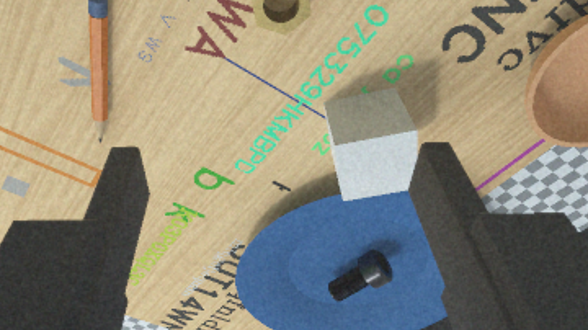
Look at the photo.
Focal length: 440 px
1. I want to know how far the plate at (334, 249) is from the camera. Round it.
About 33 centimetres.
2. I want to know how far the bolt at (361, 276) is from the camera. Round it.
About 32 centimetres.
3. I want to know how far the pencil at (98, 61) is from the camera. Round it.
About 21 centimetres.
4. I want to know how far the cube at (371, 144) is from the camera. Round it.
About 22 centimetres.
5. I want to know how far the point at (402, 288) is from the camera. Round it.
About 37 centimetres.
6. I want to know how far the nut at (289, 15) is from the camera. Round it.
About 20 centimetres.
